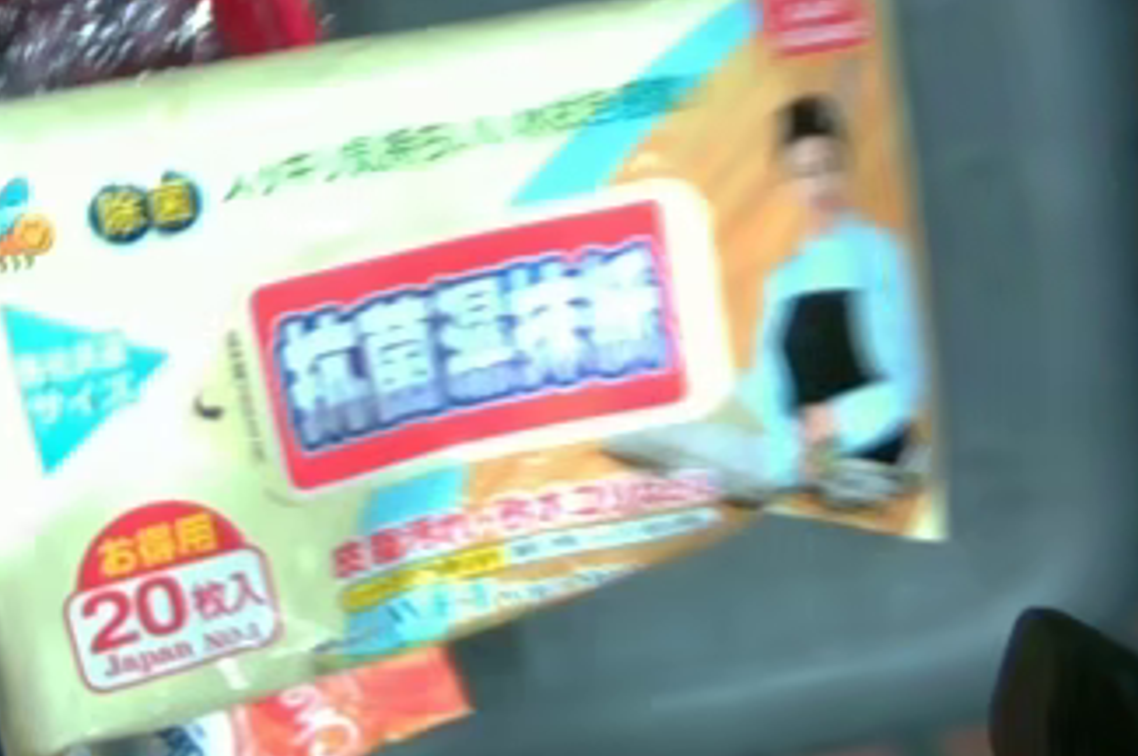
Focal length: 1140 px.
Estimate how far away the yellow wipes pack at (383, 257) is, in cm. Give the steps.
Real size ≈ 12.2 cm
Edge pixels: (323, 48), (488, 623)
Apparent size = √((488 − 323)² + (623 − 48)²) = 598 px
Distance = focal length × real size ÷ apparent size = 1140 × 12.2 ÷ 598 = 23.3 cm
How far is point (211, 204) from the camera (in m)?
0.210
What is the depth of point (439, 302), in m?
0.221
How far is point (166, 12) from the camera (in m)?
0.234
